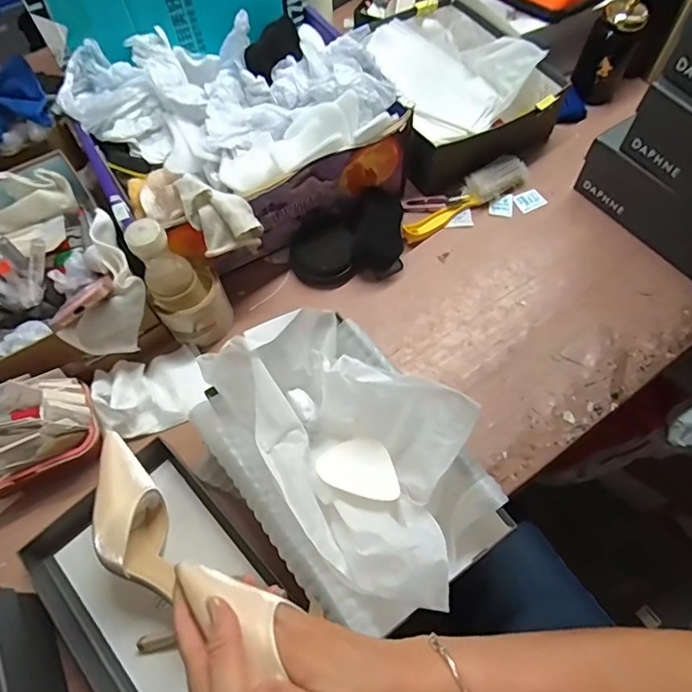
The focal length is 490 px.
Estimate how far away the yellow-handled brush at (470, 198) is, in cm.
73.2
